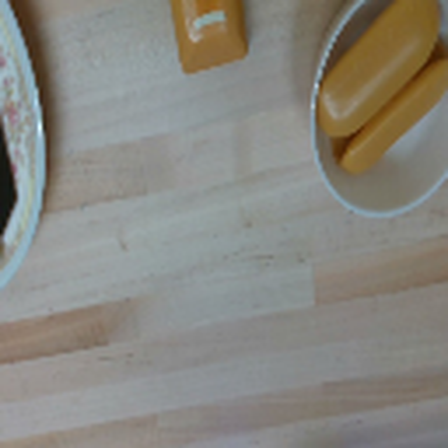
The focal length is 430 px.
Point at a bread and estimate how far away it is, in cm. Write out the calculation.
Location: (208, 29)
Edges: (175, 37), (244, 30)
Size in the image = √((244 - 175)² + (37 - 30)²) = 69 px
Real size ≈ 4.6 cm
Depth = focal length · real size / size in the image = 430 · 4.6 / 69 = 28.7 cm
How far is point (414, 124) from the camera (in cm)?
30.5
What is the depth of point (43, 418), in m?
0.432
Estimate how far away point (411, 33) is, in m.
0.276
